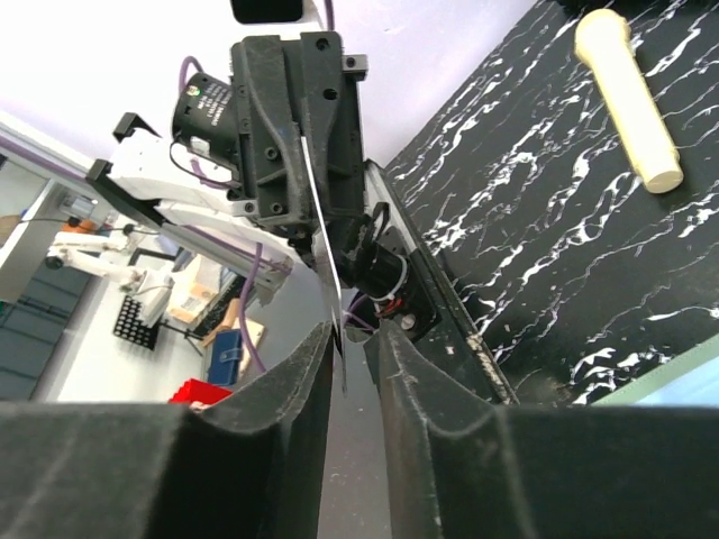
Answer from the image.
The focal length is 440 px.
**Question:** What's the difference between how far the spot at pixel (0, 275) is and how far the spot at pixel (616, 200) is from the camera?
[a] 245 mm
[b] 984 mm
[c] 389 mm
[d] 619 mm
**Answer:** [c]

**Question:** Work out which of the spot at pixel (191, 170) and the spot at pixel (396, 277) is closer to the camera.
[a] the spot at pixel (191, 170)
[b] the spot at pixel (396, 277)
**Answer:** [a]

**Question:** What is the true 3D distance from the spot at pixel (616, 200) to the spot at pixel (117, 343)?
[a] 1445 mm
[b] 2870 mm
[c] 2037 mm
**Answer:** [b]

**Question:** So which is further, the spot at pixel (117, 343) or the spot at pixel (215, 88)?
[a] the spot at pixel (117, 343)
[b] the spot at pixel (215, 88)
**Answer:** [a]

**Question:** How far apart, point to point, are the spot at pixel (215, 88) and the spot at pixel (622, 282)?
[a] 478 mm
[b] 340 mm
[c] 242 mm
[d] 172 mm
**Answer:** [b]

**Question:** Tell me the distance between the camera and the spot at pixel (622, 282).
[a] 343 mm
[b] 192 mm
[c] 107 mm
[d] 612 mm
**Answer:** [a]

**Question:** If I drew a straight line from the spot at pixel (396, 277) to the spot at pixel (0, 275), how long would it be?
[a] 1217 mm
[b] 721 mm
**Answer:** [b]

